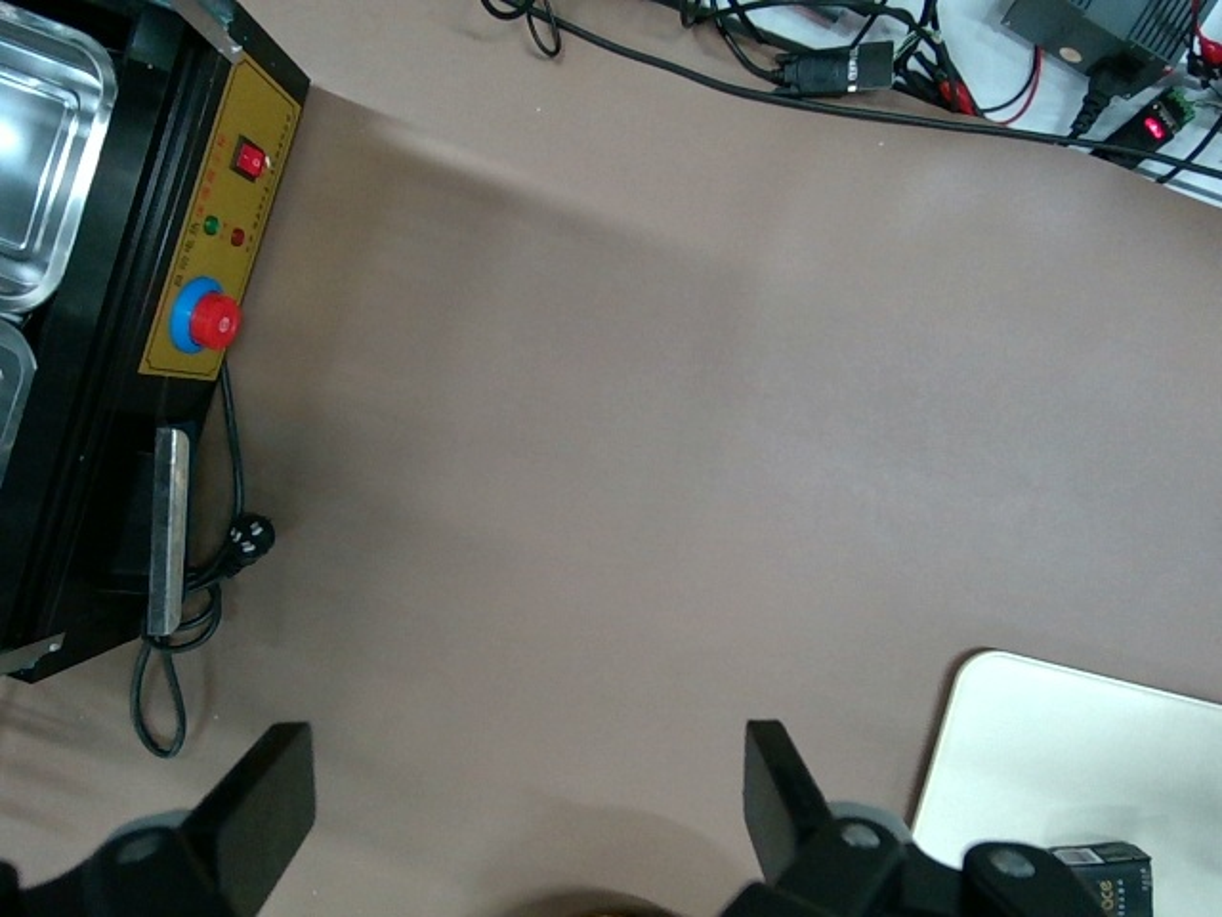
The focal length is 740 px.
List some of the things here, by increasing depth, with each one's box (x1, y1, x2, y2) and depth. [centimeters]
- black machine: [0, 720, 1106, 917]; 10.3 cm
- clear plastic container: [0, 319, 36, 483]; 40.5 cm
- black machine: [0, 0, 309, 682]; 40.6 cm
- clear plastic container: [0, 2, 116, 315]; 42.4 cm
- small black box: [1050, 842, 1153, 917]; 59.8 cm
- white tray: [913, 651, 1222, 917]; 61.5 cm

